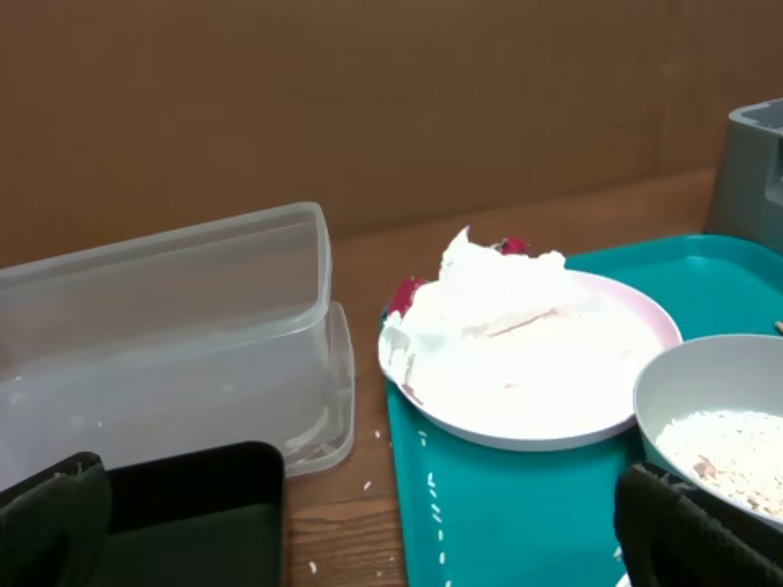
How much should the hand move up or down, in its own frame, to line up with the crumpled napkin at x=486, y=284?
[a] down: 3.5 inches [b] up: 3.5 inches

a

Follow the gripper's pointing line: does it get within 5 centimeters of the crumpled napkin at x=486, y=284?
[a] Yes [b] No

b

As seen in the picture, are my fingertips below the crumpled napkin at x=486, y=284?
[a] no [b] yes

b

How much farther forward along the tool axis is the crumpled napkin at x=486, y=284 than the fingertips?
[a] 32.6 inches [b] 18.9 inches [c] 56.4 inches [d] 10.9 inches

d

